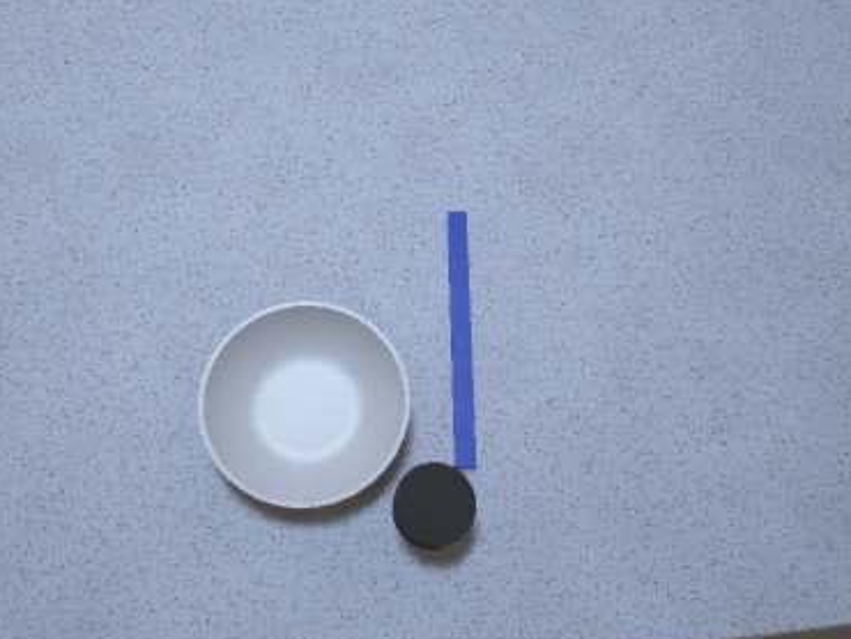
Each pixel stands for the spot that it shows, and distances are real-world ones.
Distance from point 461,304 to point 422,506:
14.0cm
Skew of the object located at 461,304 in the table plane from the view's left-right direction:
89 degrees
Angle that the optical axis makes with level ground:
69 degrees
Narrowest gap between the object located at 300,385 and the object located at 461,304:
3.6cm
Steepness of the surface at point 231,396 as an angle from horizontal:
37 degrees
